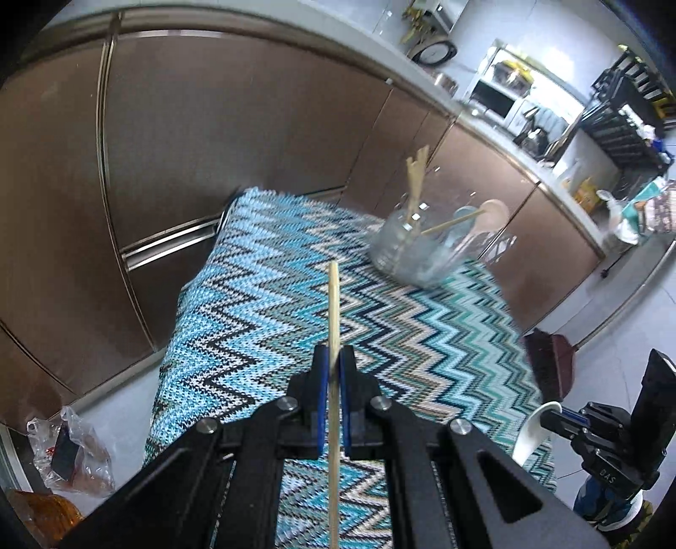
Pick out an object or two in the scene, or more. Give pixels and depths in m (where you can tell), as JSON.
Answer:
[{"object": "spoon", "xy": [534, 430]}, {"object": "plastic bag", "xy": [72, 451]}, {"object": "holder", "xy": [414, 253], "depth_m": 0.364}, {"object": "wooden chopstick", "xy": [333, 303], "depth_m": 0.131}]

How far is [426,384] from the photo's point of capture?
29.5 cm

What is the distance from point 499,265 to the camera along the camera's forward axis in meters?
1.010

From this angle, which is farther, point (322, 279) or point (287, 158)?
point (287, 158)

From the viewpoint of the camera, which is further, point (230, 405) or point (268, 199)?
point (268, 199)

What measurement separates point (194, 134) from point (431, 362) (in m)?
0.438

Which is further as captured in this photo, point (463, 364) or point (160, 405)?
point (463, 364)

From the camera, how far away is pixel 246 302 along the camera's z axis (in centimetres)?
28.2

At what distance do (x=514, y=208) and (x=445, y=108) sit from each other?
0.495 metres

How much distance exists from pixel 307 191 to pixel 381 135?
0.865ft

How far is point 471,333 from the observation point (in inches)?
15.32

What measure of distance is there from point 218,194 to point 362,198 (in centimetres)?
53.9

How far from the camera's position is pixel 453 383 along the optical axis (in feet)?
1.013

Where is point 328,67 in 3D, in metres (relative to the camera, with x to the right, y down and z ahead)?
(-0.011, -0.355, 0.314)

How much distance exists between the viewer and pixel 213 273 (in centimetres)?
29.1

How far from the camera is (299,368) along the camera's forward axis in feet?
0.839

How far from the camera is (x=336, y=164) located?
0.568 m

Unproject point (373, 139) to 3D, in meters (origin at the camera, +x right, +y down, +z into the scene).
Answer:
(0.100, -0.374, 0.591)
